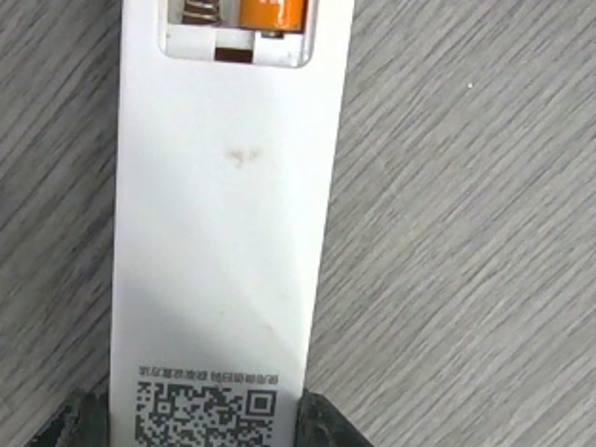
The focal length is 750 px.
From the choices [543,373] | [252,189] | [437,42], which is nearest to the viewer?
[252,189]

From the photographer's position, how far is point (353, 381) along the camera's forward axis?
0.517ft

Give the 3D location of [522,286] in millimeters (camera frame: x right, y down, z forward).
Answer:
(46, 13, 159)

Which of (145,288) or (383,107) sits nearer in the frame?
(145,288)

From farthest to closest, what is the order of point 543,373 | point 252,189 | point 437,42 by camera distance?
point 543,373, point 437,42, point 252,189

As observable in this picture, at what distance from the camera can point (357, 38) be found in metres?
0.14

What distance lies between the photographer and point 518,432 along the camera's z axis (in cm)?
16.8

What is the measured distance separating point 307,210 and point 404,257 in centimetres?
3.6

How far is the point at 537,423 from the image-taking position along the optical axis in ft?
0.55

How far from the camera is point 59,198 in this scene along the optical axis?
13.8 centimetres

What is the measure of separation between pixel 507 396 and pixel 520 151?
5.3 centimetres

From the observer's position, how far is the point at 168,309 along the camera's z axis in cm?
12.5

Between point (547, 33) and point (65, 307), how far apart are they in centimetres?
10.5

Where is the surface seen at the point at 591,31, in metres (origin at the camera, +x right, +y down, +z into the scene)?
(0.054, -0.035, 0.150)

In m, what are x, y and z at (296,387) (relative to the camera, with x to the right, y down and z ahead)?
(0.000, 0.029, 0.132)

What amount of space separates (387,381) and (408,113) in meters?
0.06

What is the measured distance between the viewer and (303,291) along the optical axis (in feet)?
0.42

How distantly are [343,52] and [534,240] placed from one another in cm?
6.2

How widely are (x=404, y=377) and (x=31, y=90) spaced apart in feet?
0.31

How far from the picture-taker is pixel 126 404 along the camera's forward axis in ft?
0.42

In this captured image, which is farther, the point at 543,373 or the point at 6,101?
the point at 543,373

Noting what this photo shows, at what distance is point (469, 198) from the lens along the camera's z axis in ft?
0.50

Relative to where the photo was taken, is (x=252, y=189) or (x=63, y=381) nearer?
(x=252, y=189)
